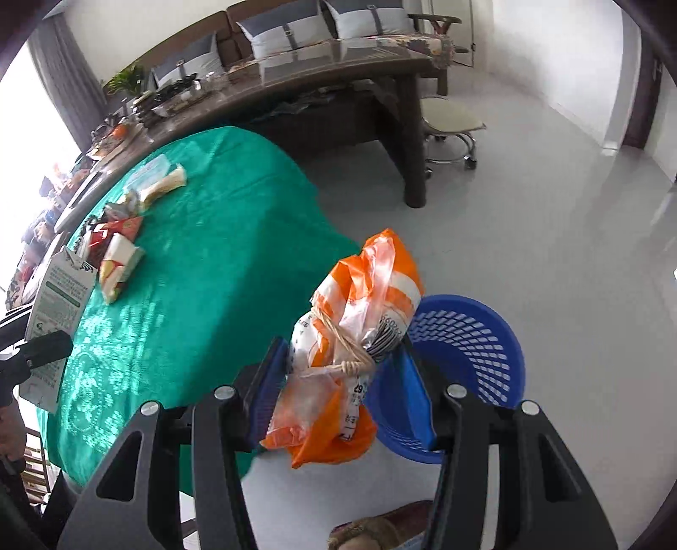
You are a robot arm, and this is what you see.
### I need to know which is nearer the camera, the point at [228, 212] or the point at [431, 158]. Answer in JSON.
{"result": "point at [228, 212]"}

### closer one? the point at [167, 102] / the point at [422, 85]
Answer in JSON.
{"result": "point at [167, 102]"}

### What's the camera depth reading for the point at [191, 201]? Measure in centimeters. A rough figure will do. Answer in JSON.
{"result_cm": 28}

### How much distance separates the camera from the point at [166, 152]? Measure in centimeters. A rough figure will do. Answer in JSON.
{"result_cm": 44}

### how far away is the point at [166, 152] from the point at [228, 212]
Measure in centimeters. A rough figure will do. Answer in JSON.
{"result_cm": 39}

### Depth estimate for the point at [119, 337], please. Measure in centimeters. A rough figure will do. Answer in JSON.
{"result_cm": 19}

